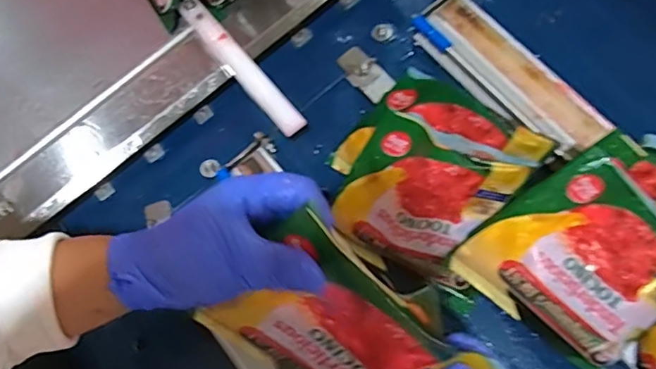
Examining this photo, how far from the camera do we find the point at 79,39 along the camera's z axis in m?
0.548

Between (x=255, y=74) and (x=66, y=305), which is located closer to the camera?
(x=66, y=305)

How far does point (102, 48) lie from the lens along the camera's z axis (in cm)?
54.5

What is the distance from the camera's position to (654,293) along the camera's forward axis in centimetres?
44.6

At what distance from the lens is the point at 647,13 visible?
561 mm

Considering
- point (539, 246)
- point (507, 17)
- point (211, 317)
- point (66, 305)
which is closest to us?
point (66, 305)

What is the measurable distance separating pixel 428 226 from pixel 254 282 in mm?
214

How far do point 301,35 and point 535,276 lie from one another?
314 mm

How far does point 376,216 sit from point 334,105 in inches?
5.06

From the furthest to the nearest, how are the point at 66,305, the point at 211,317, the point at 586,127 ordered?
the point at 586,127 → the point at 211,317 → the point at 66,305

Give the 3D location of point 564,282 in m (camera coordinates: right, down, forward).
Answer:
(0.177, 0.075, 0.447)

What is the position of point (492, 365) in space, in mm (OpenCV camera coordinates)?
(82, 92, 290)

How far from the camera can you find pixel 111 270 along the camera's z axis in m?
0.297

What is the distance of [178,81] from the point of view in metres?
0.531

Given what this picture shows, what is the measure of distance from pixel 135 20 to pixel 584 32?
43.2 centimetres

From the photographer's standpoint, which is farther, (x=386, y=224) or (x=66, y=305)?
(x=386, y=224)

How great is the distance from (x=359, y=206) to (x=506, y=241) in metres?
0.121

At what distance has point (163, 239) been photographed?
0.301 metres

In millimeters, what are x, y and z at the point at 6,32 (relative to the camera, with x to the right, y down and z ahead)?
(-338, -161, 550)

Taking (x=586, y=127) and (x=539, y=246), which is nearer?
(x=539, y=246)

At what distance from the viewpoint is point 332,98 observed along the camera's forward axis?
55.0cm

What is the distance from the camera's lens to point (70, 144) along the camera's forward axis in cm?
51.0

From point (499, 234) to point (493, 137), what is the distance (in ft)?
0.251
